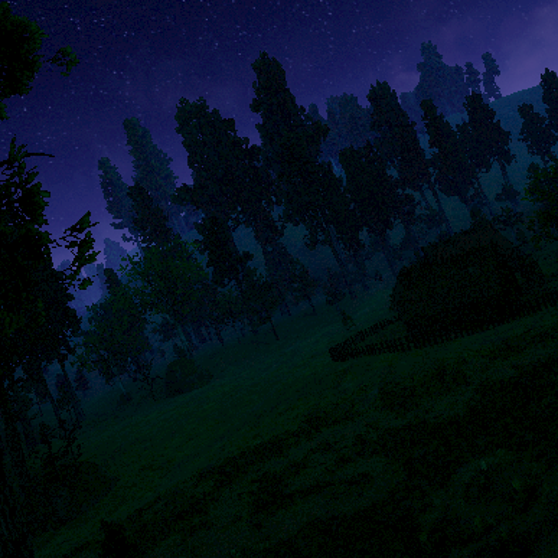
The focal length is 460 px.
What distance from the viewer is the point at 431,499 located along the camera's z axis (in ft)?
51.8

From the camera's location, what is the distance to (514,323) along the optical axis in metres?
39.3

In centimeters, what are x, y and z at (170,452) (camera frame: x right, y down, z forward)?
(-963, 1588, 4769)

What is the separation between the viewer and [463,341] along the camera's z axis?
40.0 metres

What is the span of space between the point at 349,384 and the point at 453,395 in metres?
11.2

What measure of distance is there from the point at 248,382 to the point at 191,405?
777 cm

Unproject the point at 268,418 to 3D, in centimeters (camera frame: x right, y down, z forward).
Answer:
(-47, 1202, 4304)

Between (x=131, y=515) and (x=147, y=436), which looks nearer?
(x=131, y=515)

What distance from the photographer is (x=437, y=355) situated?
39000 millimetres

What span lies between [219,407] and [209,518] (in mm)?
29697

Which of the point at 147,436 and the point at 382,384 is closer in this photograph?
the point at 382,384

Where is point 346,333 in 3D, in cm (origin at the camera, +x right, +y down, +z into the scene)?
(1086, 813, 7149)

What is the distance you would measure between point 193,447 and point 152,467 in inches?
146

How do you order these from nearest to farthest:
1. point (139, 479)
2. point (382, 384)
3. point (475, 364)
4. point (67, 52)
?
1. point (67, 52)
2. point (475, 364)
3. point (382, 384)
4. point (139, 479)

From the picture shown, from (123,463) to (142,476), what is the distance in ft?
24.0

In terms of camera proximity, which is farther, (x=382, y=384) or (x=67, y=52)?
(x=382, y=384)

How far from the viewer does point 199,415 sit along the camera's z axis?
5740 centimetres

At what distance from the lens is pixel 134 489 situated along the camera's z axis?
41540 mm

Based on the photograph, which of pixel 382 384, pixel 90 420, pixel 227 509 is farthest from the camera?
pixel 90 420

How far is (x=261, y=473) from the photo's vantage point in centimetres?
3145

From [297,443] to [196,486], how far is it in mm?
7231

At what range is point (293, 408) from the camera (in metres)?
42.0

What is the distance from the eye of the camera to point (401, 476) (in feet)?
68.8
